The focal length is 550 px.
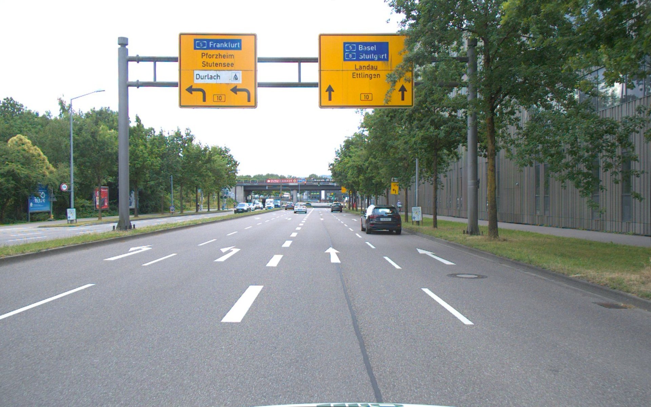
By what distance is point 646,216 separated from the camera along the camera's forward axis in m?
22.1

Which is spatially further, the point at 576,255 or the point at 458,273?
the point at 576,255

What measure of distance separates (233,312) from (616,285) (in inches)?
257

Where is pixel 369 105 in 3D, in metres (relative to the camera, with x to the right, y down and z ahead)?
(1.63, -3.78, 22.93)

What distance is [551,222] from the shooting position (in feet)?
102

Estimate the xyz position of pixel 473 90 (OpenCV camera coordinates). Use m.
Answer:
(6.01, -4.40, 23.13)

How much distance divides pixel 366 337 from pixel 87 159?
47364 millimetres

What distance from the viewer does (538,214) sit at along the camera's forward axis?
3287 centimetres

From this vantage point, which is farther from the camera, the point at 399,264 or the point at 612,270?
the point at 399,264

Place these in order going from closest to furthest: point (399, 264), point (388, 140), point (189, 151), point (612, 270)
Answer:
point (612, 270) → point (399, 264) → point (388, 140) → point (189, 151)

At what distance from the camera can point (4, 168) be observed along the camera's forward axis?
45.8 metres

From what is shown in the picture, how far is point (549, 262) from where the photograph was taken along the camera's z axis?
1282cm

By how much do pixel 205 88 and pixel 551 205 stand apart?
20043 mm

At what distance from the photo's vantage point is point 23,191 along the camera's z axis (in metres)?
48.7

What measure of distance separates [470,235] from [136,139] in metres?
46.8

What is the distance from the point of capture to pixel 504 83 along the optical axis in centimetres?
2002

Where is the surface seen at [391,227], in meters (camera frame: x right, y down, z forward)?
(2.92, 1.25, 26.49)

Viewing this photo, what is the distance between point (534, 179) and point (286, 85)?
18.0 meters

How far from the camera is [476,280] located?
10.9 meters

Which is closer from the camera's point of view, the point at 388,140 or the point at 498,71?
the point at 498,71

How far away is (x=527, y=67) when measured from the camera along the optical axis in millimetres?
17819

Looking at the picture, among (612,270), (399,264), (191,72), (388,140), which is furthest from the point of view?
(388,140)

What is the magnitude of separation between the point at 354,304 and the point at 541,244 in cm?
1150
